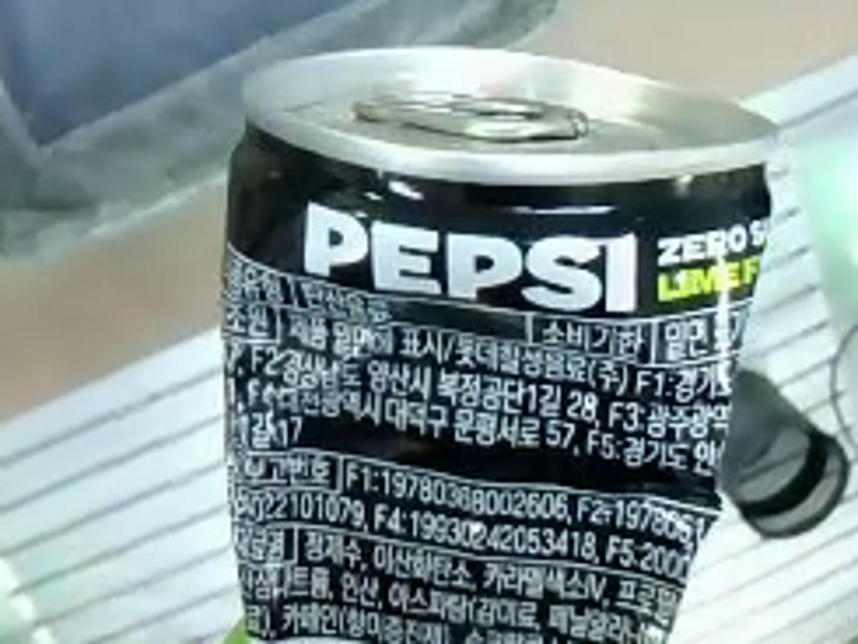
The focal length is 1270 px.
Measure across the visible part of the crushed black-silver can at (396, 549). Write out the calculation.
Physical size ≈ 4.1 cm
Opposite edges: (231, 531), (687, 581)
Size in pixels = √((687 - 231)² + (581 - 531)²) = 459 px
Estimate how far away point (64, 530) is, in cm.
80.0
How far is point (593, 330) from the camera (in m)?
0.10
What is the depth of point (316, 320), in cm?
10.3
